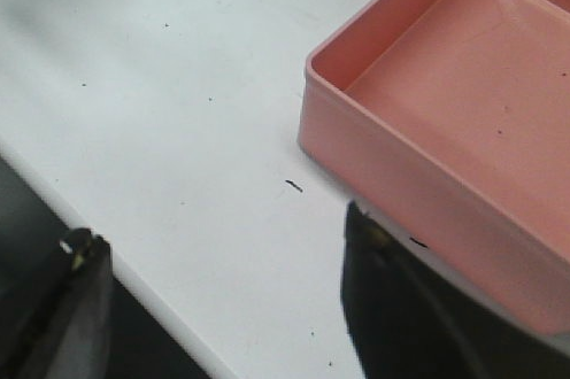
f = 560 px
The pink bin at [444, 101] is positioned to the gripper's right.
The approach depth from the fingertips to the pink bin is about 0.356 m.
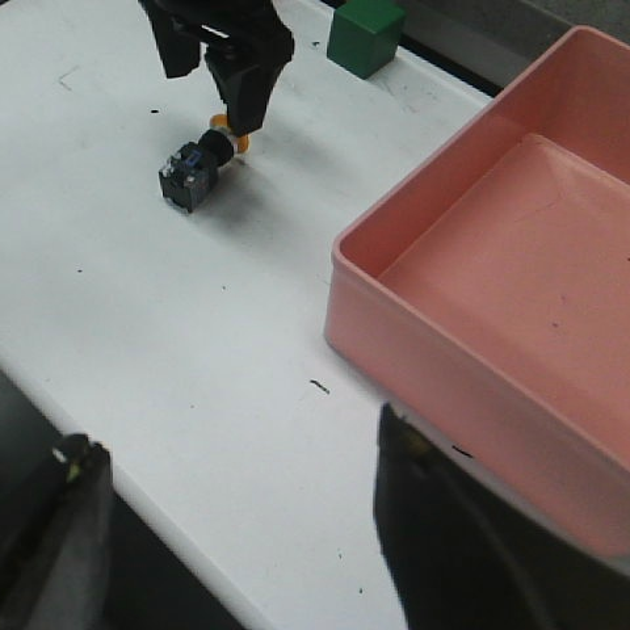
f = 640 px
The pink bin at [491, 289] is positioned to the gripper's right.
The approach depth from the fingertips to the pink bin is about 0.354 m.
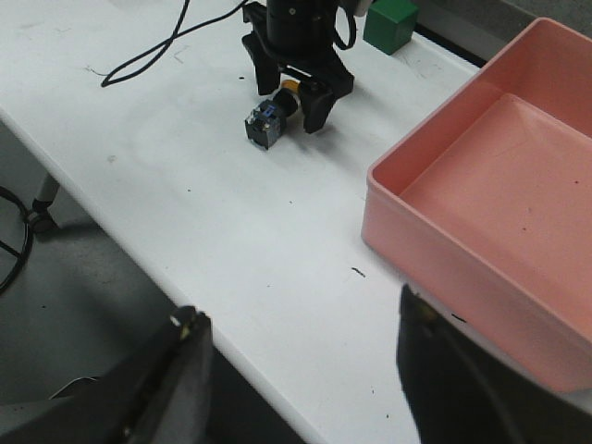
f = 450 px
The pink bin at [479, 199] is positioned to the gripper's right.
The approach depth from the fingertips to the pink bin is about 0.359 m.
